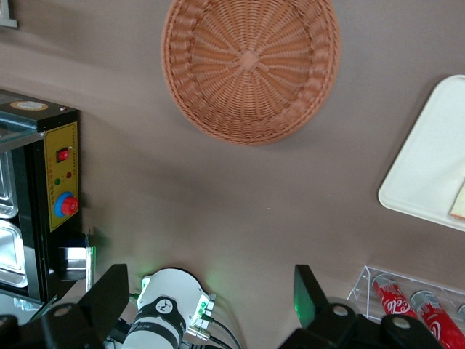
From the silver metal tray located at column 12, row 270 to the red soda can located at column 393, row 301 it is 866 mm.
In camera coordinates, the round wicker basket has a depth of 510 mm.
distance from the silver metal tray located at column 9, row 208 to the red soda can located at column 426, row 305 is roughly 930 mm
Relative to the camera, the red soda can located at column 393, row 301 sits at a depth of 575 mm.
